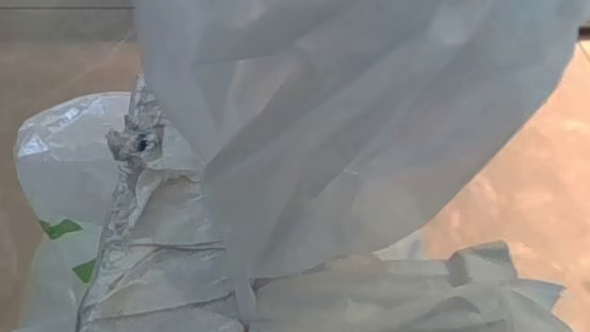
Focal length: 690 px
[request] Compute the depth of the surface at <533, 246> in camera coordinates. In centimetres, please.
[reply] ~93.1 centimeters
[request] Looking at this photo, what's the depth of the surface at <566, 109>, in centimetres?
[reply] ~109.3 centimeters
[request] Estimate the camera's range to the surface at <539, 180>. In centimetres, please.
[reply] ~100.3 centimeters
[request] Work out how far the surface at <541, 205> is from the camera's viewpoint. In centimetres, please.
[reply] ~97.6 centimeters
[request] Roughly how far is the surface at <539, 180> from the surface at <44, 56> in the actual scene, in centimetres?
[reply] ~72.2 centimeters
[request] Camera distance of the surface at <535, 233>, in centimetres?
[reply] ~94.4 centimeters
